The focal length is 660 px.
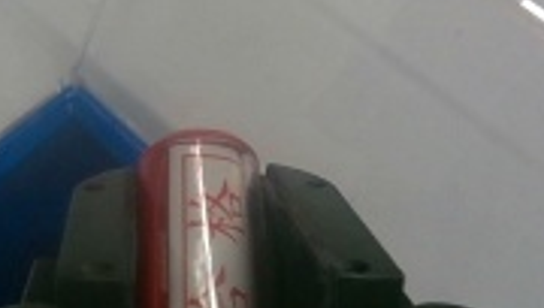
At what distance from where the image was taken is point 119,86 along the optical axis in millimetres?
205

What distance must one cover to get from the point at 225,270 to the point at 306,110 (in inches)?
5.32

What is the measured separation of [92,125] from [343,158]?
0.264ft

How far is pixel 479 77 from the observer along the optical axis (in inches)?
9.66

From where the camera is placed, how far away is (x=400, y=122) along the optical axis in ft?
0.744

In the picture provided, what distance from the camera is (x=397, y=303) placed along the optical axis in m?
0.077

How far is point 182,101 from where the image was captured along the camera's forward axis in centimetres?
20.9

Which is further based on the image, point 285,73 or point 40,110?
point 285,73

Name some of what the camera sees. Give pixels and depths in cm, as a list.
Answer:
- stamp (204, 279): 8.7 cm

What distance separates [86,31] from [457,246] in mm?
134

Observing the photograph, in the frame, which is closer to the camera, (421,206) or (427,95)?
(421,206)

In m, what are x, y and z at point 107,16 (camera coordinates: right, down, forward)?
(-0.055, -0.046, 0.218)

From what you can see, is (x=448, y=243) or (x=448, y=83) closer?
(x=448, y=243)

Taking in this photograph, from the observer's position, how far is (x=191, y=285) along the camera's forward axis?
0.086 m

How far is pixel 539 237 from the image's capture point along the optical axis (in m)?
0.219

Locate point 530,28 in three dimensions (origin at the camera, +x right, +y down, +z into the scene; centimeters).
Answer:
(9.2, -4.5, 26.4)

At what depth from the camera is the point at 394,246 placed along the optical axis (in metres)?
0.204
